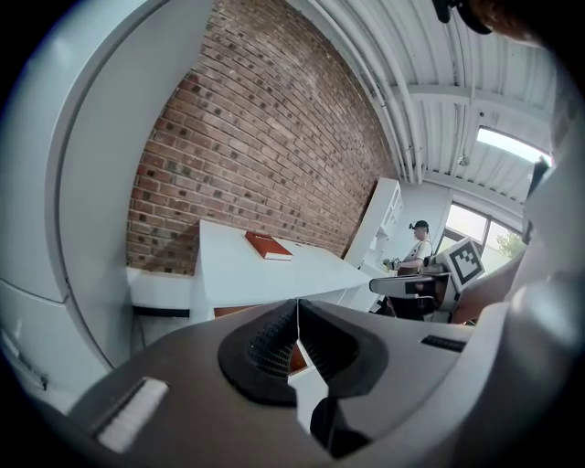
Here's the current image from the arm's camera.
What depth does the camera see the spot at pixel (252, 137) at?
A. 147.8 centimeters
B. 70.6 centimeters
B. 70.6 centimeters
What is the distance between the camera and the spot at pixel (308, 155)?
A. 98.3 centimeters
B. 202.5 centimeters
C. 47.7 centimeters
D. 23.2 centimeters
A. 98.3 centimeters
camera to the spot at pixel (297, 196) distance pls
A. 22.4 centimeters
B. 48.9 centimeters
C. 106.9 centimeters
C. 106.9 centimeters
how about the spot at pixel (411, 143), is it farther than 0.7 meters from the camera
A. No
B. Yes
B. Yes
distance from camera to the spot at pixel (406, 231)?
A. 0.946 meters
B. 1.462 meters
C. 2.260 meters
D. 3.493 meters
C. 2.260 meters
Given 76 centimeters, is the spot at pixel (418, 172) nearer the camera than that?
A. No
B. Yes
A. No
